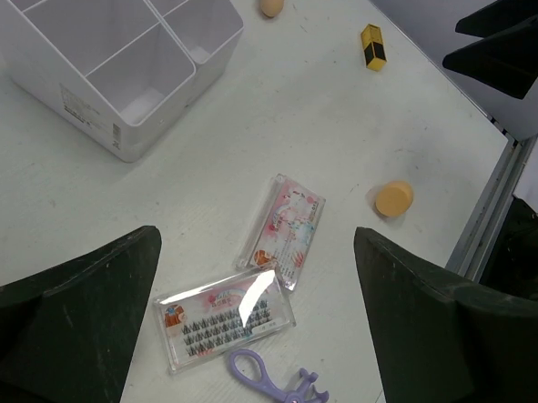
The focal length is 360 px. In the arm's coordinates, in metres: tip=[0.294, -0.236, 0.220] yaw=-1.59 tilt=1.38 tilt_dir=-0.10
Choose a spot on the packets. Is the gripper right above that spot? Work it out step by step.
Packets: at (225, 317)
Where the gripper would land: (178, 311)
Gap right in the image ≈ 0.042 m
Gap up in the image ≈ -0.003 m
Image right, in the arm's axes = (cos(yaw), sin(yaw)) = (cos(-1.59), sin(-1.59)) = (-0.019, -1.000)
Image up, in the arm's axes = (-sin(yaw), cos(yaw)) = (1.000, -0.019)
Move = gap right × image right + gap up × image up = 0.042 × (-0.019, -1.000) + (-0.003) × (1.000, -0.019) = (-0.004, -0.042) m
New position = tip + move = (0.294, -0.236) + (-0.004, -0.042) = (0.290, -0.278) m
Distance to move = √((-0.004)² + (-0.042)²) = 0.042 m
Lined up (within 0.02 m)? 0.042 ≥ 0.02, so no
